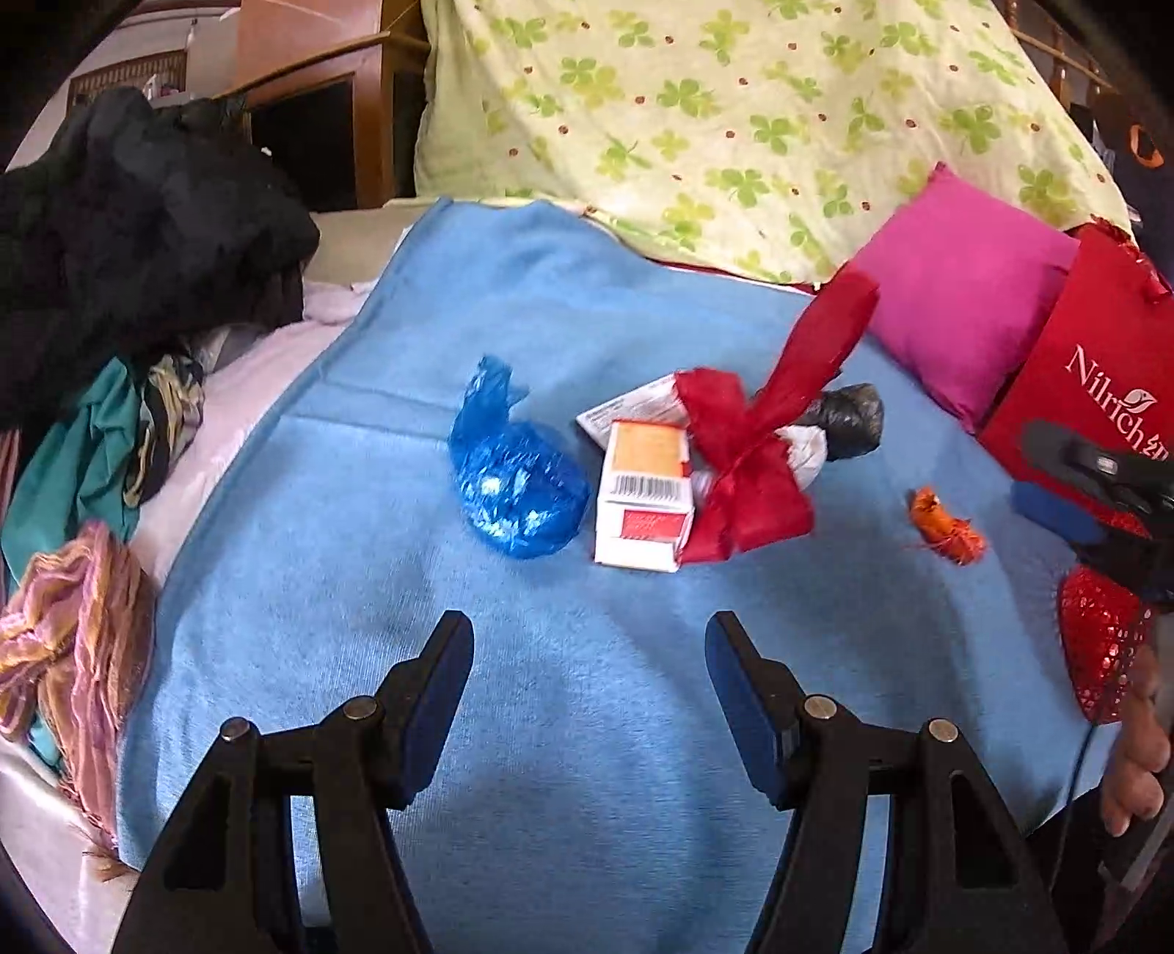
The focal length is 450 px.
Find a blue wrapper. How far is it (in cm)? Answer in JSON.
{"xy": [523, 494], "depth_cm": 21.0}
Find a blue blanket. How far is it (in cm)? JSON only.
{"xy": [588, 813], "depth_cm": 15.2}
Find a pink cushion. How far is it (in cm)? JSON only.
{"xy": [947, 316], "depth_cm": 38.1}
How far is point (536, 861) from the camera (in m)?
0.136
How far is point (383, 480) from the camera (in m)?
0.267
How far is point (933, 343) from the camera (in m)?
0.410
